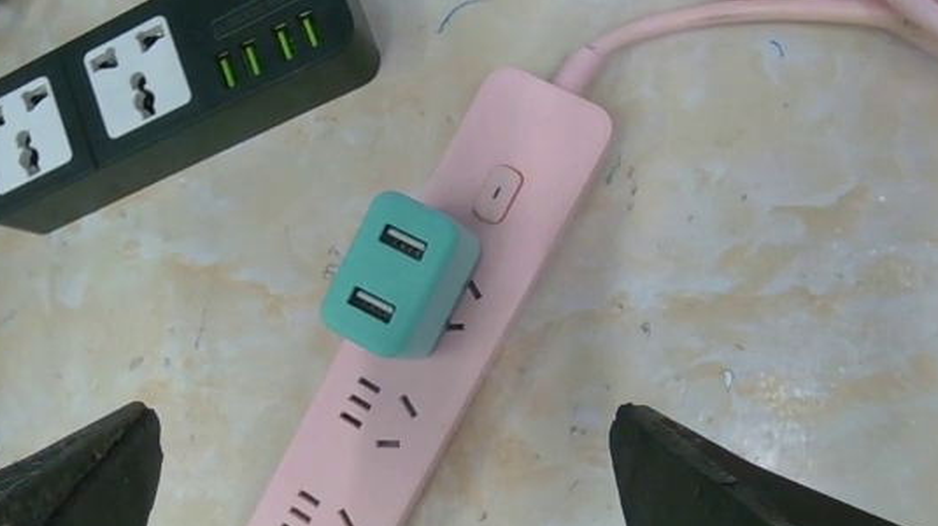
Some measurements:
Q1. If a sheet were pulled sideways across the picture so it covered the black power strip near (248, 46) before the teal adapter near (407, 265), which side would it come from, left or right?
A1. Left.

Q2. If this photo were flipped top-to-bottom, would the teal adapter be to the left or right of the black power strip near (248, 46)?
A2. Right.

